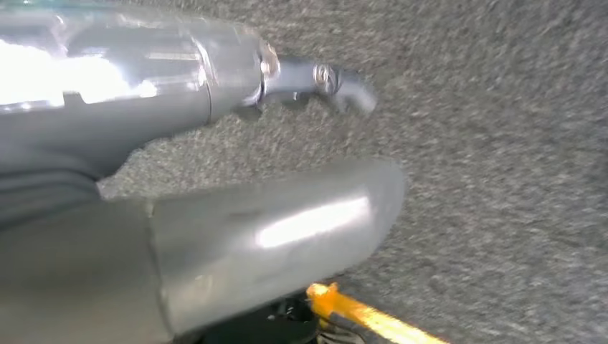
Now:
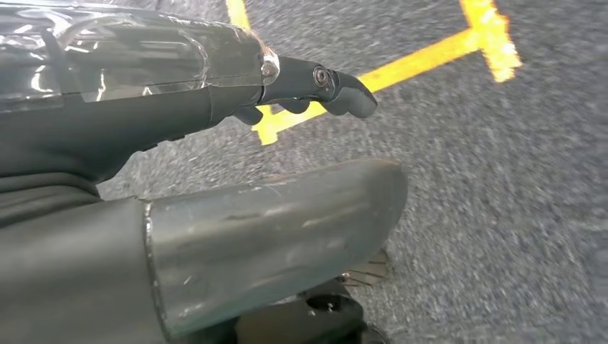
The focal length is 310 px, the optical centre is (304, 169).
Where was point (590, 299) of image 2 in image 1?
[531, 331]
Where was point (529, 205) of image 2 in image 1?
[501, 236]
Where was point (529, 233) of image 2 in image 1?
[495, 262]
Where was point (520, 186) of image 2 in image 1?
[498, 217]
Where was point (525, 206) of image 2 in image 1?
[498, 236]
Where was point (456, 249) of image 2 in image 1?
[424, 261]
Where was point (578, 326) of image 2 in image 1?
out of view
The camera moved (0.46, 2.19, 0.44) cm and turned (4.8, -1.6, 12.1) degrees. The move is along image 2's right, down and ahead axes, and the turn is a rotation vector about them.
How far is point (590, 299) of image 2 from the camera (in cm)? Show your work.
In image 1: (531, 331)
Lens distortion: small
Without the rotation = (531, 331) rotated by (-4.8, 1.6, -12.1) degrees = (589, 313)
Parallax in y = 313 - 299 = 14 px
Pixels from centre = 313 - 169 = 144 px
Depth = (focal length * move down - pixels from centre * move ahead) / parallax = (310 * 2.19 - 144 * 0.44) / 14 = (678.9 - 63.36) / 14 = 615.54 / 14 = 44.0 cm
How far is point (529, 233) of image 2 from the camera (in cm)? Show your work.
In image 1: (495, 262)
Lens distortion: small
Without the rotation = (495, 262) rotated by (-4.8, 1.6, -12.1) degrees = (531, 247)
Parallax in y = 247 - 233 = 14 px
Pixels from centre = 247 - 169 = 78 px
Depth = (focal length * move down - pixels from centre * move ahead) / parallax = (310 * 2.19 - 78 * 0.44) / 14 = (678.9 - 34.32) / 14 = 644.58 / 14 = 46.0 cm
